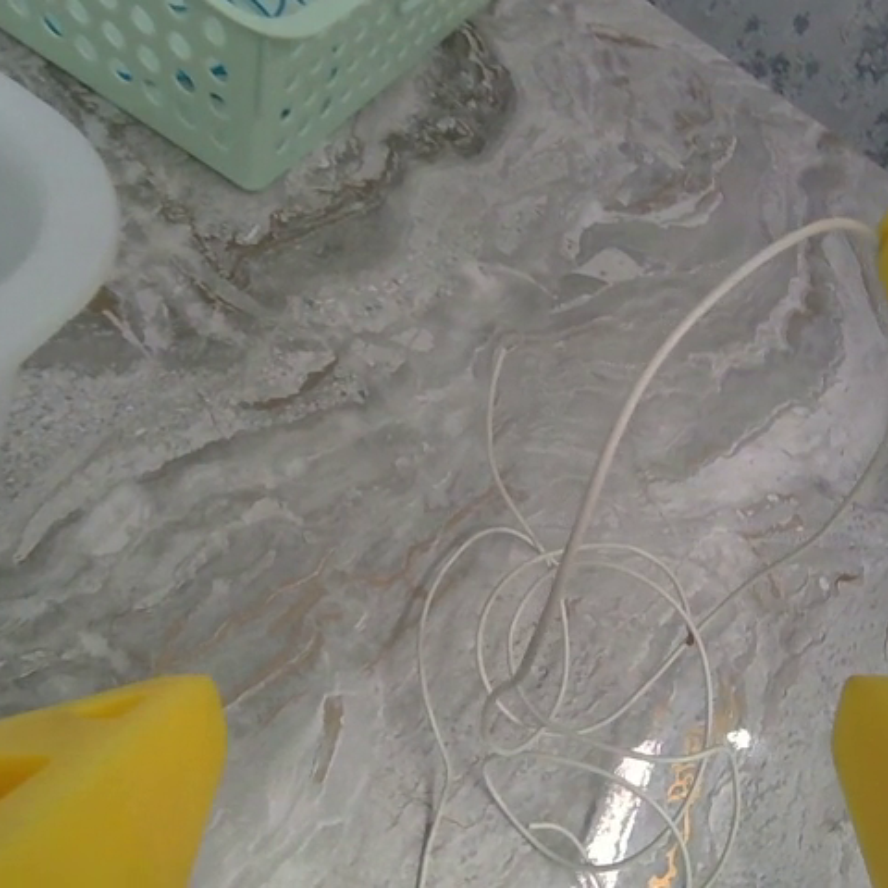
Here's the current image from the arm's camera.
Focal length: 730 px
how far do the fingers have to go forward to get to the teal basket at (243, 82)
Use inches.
7.8 in
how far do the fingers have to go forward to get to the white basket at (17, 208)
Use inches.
3.5 in
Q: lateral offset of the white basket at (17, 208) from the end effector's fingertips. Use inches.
Left 4.3 in
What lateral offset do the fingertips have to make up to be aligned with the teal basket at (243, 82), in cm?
Left 9.5 cm
